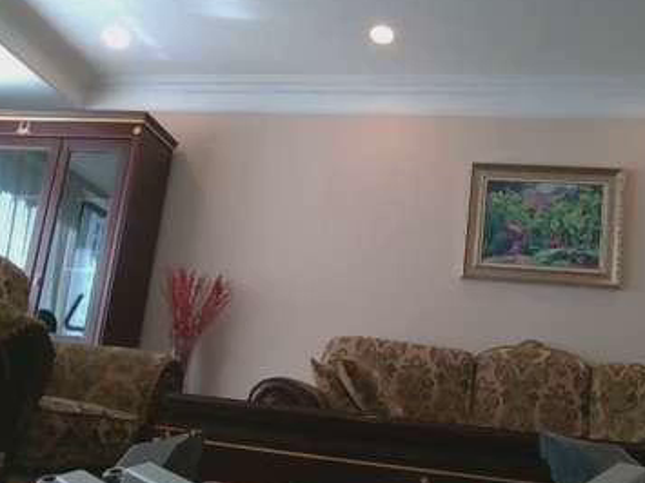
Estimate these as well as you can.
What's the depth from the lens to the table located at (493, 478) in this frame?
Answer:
I'd say 150.7cm.
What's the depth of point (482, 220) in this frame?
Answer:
I'd say 382.8cm.
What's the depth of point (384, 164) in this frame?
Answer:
I'd say 406.4cm.
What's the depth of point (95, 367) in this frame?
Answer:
I'd say 247.5cm.
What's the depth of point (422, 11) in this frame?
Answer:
I'd say 354.1cm.
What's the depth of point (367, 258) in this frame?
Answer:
I'd say 391.9cm.
